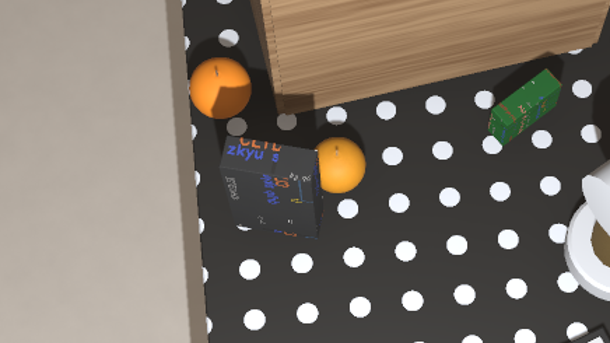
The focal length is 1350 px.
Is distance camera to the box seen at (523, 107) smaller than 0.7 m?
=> No.
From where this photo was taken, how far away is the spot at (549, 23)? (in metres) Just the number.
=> 1.51
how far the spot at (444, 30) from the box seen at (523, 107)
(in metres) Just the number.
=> 0.13
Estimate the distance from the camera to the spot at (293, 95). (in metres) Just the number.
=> 1.53
